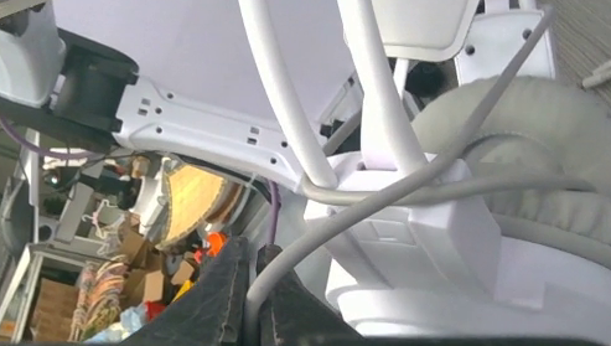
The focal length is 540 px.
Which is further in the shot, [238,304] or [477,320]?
[477,320]

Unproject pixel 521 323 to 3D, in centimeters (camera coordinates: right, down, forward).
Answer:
(6.1, 4.3, 15.7)

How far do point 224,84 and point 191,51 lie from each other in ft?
0.242

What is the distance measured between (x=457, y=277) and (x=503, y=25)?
154 mm

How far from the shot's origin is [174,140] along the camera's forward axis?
1.601ft

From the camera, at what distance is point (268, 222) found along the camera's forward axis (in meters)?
0.885

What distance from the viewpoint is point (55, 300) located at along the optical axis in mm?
3560

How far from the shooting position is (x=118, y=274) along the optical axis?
344.8cm

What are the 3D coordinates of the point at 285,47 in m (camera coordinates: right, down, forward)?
(-0.030, -0.182, 0.788)

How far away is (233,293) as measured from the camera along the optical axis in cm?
10.2

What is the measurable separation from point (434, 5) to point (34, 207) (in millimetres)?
656

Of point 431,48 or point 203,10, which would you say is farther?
point 203,10

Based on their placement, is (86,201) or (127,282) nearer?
(86,201)

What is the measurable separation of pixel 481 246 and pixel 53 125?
43.1 cm

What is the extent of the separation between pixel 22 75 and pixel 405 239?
37.8 cm

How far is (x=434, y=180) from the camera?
0.382 ft

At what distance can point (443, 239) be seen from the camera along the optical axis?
0.118 meters

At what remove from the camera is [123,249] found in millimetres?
3486

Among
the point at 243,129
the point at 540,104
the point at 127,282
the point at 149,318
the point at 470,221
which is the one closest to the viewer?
the point at 470,221

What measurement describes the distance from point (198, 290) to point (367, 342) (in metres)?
0.072

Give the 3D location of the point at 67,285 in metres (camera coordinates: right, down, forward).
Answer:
(-1.725, 0.818, 3.732)

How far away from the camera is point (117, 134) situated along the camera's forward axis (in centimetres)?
47.9

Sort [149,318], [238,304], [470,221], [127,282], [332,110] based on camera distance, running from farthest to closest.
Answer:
[127,282] > [149,318] > [332,110] > [470,221] > [238,304]
